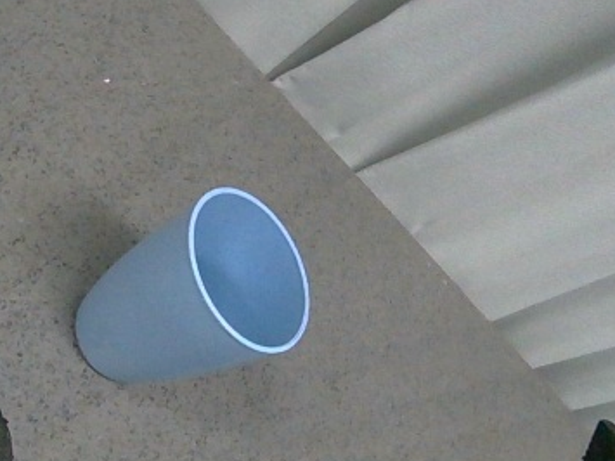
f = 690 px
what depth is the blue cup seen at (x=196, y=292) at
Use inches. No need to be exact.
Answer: 11 in
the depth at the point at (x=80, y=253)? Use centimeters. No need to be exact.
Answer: 37 cm
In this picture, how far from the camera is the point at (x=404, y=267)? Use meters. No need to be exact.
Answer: 0.69 m
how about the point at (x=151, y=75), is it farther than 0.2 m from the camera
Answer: yes
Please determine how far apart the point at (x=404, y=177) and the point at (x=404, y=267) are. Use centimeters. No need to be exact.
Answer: 9 cm
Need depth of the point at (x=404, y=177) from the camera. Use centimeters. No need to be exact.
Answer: 68 cm
